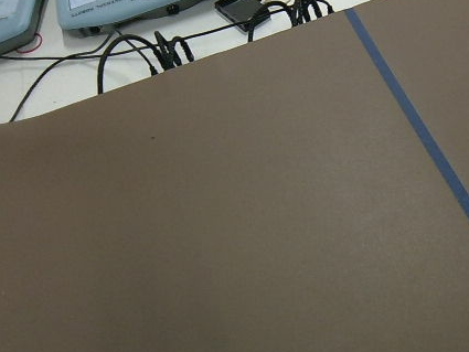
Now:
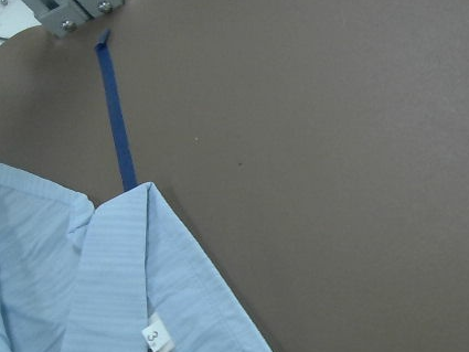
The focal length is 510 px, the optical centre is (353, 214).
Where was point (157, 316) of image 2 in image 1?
out of view
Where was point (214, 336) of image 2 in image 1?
out of view
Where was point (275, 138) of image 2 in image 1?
[69, 299]
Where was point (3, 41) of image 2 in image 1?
out of view
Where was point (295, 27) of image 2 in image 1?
[111, 196]
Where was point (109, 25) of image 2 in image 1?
out of view
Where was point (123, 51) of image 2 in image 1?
out of view
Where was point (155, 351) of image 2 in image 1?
out of view
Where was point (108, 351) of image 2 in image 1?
out of view
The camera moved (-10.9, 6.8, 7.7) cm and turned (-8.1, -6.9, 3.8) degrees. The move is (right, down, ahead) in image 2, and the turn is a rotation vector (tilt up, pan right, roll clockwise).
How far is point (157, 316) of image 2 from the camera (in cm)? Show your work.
Match in image 1: out of view, so can't triangulate
Estimated depth ≈ 29.1 cm
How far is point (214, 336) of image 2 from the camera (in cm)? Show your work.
Match in image 1: out of view, so can't triangulate
Estimated depth ≈ 27.7 cm
